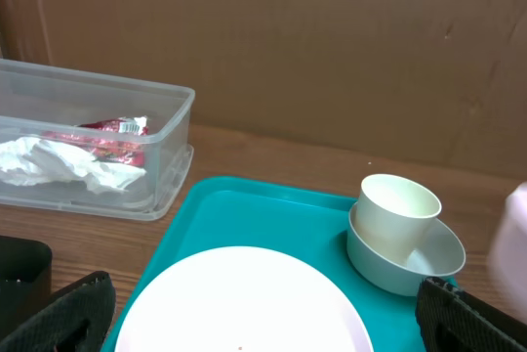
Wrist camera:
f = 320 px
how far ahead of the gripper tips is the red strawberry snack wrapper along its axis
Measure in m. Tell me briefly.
Approx. 0.228 metres.
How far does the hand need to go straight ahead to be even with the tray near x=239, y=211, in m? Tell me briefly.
0.264 metres more.
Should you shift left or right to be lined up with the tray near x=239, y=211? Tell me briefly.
Going by the photo, left.
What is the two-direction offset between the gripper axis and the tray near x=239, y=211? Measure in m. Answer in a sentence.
Go 0.035 metres left and 0.140 metres down.
